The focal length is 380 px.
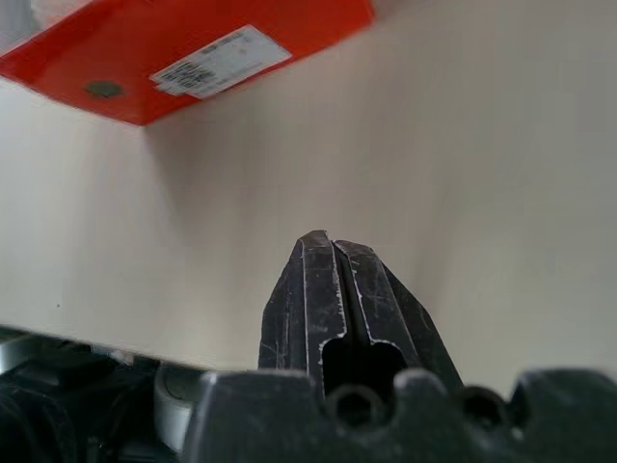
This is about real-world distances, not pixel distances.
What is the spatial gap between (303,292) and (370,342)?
1.5 cm

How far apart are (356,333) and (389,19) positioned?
0.543ft

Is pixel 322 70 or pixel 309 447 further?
pixel 322 70

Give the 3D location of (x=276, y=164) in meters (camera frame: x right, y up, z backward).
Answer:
(-0.015, 0.034, -0.198)

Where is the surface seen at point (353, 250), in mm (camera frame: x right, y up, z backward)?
(10, -4, -82)

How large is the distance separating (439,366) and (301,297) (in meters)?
0.025

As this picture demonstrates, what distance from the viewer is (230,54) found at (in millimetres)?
176

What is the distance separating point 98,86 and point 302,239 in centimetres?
15.8

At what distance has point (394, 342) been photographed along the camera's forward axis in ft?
0.201

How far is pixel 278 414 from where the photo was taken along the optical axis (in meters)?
0.051

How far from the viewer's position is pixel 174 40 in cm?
16.1

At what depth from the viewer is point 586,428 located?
5.1cm

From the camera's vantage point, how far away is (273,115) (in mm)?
199

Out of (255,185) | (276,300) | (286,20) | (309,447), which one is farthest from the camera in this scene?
(255,185)

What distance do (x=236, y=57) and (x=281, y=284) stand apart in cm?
14.0

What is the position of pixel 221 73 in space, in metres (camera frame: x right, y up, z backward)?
(-0.042, 0.078, -0.190)

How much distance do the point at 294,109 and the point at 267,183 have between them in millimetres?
40

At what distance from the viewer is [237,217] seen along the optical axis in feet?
0.675

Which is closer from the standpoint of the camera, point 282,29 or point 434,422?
point 434,422

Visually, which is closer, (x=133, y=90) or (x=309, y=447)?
(x=309, y=447)

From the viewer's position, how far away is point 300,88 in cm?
19.3

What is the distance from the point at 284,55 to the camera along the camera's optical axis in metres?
0.185

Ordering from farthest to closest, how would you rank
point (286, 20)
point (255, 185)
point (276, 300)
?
1. point (255, 185)
2. point (286, 20)
3. point (276, 300)
